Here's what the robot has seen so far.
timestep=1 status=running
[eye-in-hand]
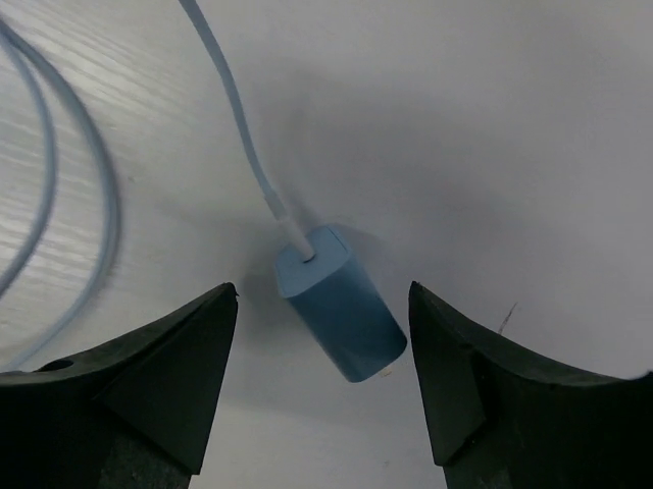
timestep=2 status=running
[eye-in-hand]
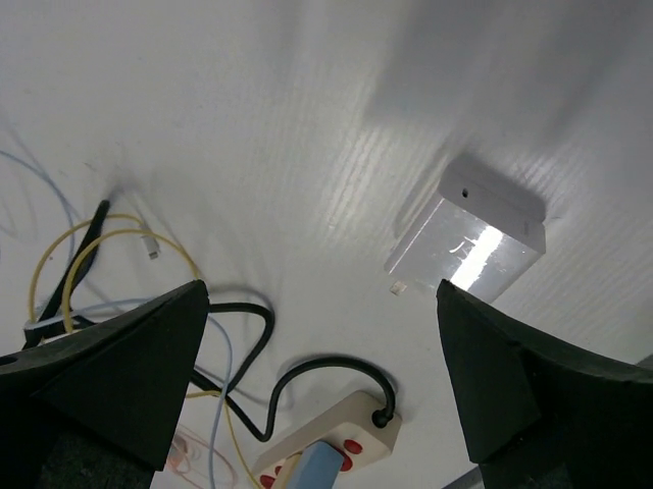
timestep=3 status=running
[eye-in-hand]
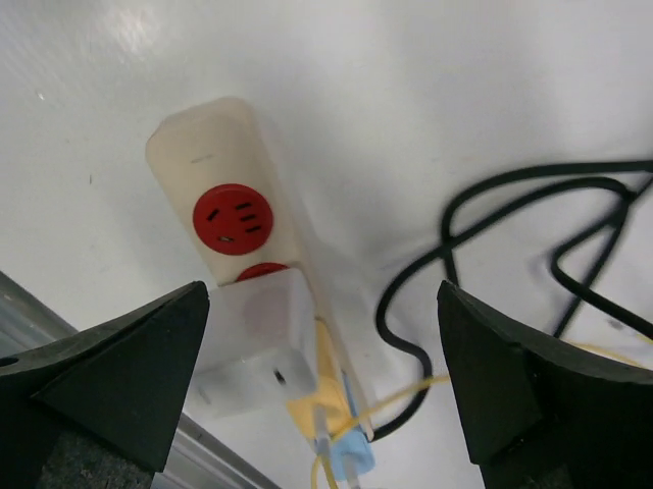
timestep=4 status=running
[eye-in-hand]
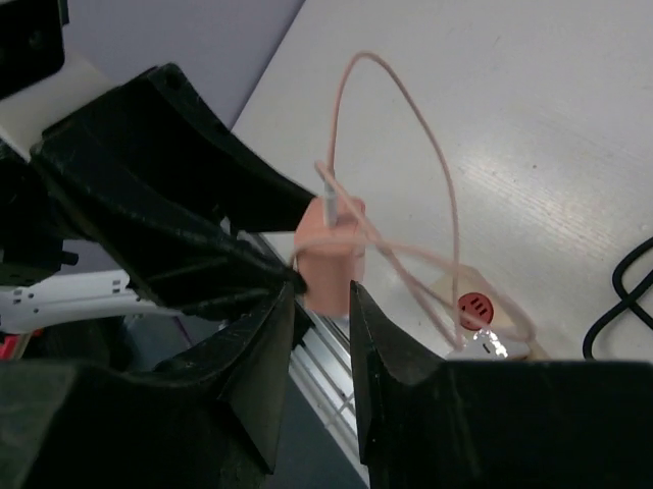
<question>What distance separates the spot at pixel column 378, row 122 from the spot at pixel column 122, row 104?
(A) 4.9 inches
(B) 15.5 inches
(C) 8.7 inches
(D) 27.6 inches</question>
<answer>B</answer>
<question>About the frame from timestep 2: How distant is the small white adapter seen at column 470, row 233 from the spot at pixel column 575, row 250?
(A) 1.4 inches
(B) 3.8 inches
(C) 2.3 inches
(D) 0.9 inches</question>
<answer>C</answer>
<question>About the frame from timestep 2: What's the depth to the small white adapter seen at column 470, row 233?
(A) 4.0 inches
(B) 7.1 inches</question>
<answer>B</answer>
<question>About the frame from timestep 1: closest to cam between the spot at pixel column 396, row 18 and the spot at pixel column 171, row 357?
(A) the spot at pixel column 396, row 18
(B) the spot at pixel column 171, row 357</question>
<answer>B</answer>
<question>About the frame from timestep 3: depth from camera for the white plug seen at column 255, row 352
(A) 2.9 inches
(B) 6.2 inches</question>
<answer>B</answer>
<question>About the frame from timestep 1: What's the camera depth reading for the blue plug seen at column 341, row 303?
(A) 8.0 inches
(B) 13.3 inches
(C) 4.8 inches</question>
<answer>C</answer>
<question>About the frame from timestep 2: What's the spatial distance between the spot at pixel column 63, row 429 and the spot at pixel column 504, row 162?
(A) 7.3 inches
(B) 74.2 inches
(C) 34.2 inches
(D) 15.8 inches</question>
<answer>A</answer>
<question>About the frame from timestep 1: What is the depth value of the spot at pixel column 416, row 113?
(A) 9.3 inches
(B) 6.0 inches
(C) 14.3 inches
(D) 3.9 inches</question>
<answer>B</answer>
